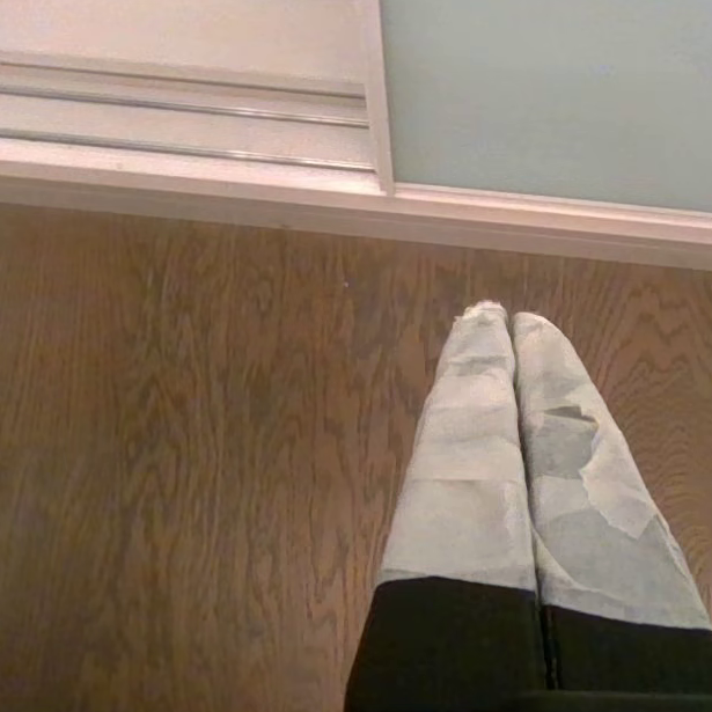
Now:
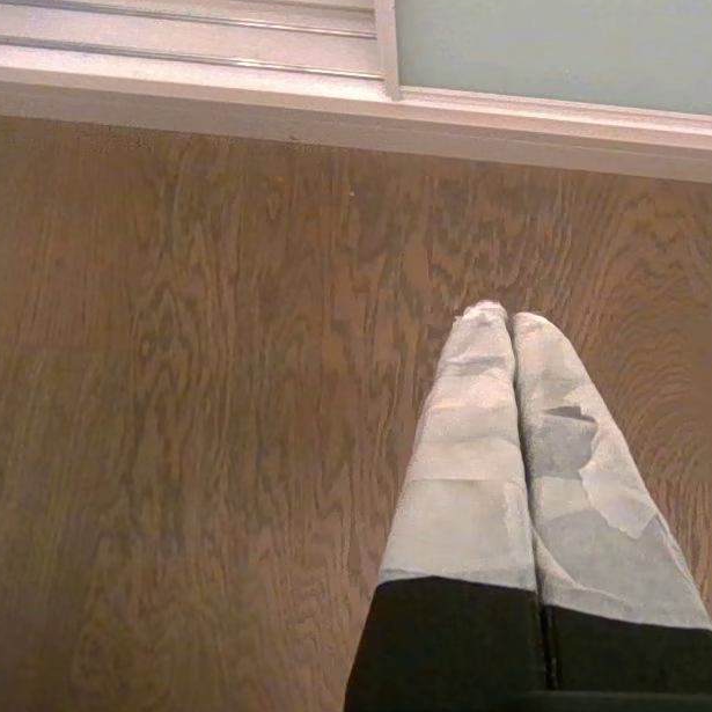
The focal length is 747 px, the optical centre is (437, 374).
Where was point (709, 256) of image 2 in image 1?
out of view
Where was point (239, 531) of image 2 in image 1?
[227, 643]
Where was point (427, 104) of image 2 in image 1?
[422, 198]
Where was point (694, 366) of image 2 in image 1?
[698, 466]
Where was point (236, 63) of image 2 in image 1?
[226, 154]
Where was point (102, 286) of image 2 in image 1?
[87, 383]
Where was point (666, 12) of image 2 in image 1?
[671, 125]
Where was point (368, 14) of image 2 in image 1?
[359, 102]
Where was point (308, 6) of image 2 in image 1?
[300, 94]
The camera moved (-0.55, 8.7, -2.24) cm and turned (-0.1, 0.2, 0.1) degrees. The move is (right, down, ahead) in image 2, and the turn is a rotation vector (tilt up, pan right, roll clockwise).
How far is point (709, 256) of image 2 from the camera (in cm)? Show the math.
In image 1: out of view, so can't triangulate
Estimated depth ≈ 70.1 cm
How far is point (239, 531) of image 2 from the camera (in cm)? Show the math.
In image 1: (227, 643)
Lens distortion: small
With the camera's turn undone = (227, 643) rotated by (0.1, -0.2, -0.1) degrees = (225, 642)
Disparity in y = 642 − 531 = 111 px
Pixels from centre = 642 − 374 = 268 px
Depth = (focal length × move down − pixels from centre × move ahead) ÷ disparity = (747 × 8.7 − 268 × (-2.24)) ÷ 111 = (6498.9 − (-600.32)) ÷ 111 = 7099.22 ÷ 111 = 64.0 cm
